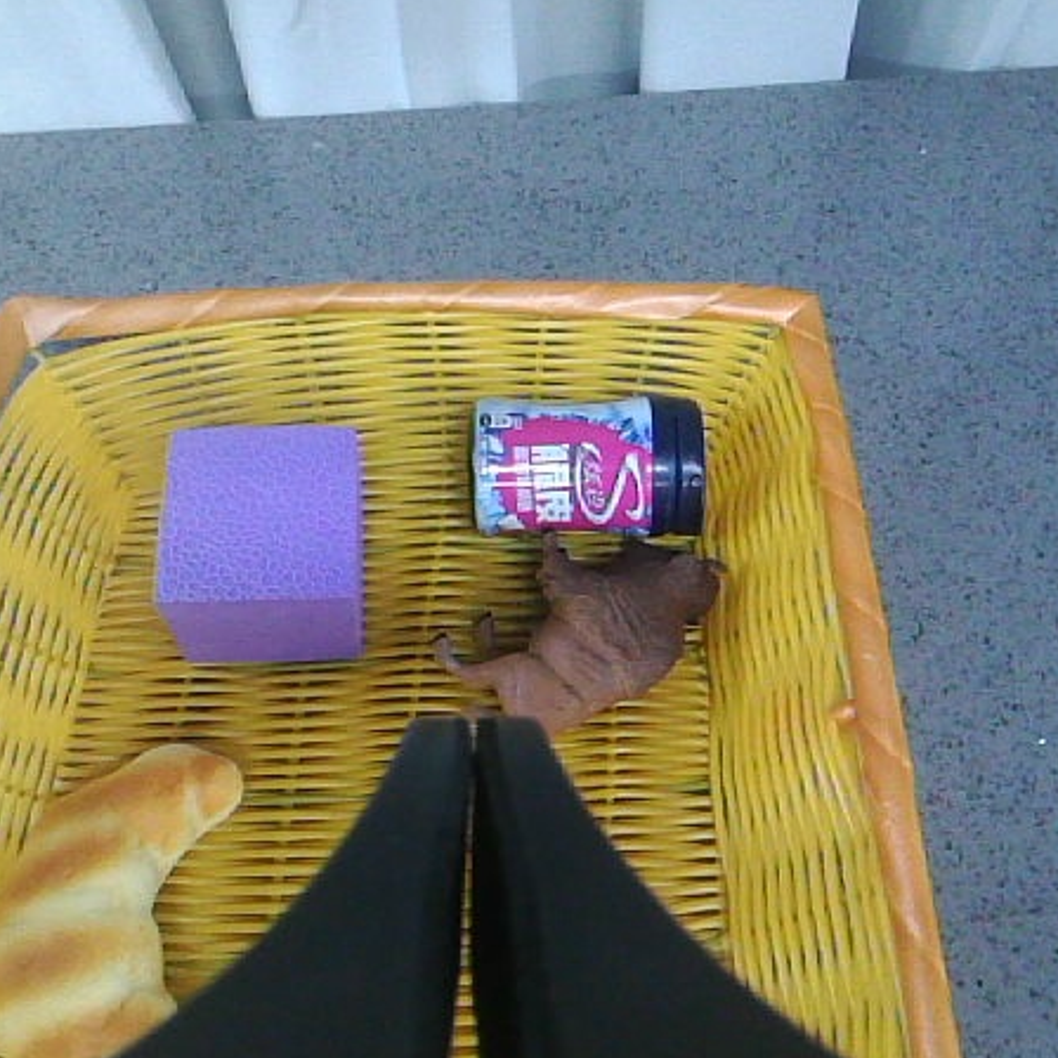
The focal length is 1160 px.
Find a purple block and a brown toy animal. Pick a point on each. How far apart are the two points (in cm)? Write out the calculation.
Purple block: at (260, 523), depth ≈ 35.9 cm
Brown toy animal: at (608, 641), depth ≈ 37.0 cm
Offset across the image ≈ 11.5 cm
Depth offset = 37.0 − 35.9 = 1.1 cm
Total distance = √(offset across the image² + depth offset²) = √(11.5² + 1.1²) = 11.6 cm
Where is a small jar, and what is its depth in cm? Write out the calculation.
Position in the image: (570, 466)
Edge pixels: (473, 465), (704, 465)
Size in pixels = 704 − 473 = 231 px
Physical size ≈ 7.7 cm
Depth = focal length × physical size ÷ size in pixels = 1160 × 7.7 ÷ 231 = 38.7 cm
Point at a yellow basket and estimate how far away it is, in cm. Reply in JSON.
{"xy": [749, 785], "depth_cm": 35.8}
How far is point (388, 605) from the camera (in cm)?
41.1
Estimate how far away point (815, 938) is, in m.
0.32
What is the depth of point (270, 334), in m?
0.41
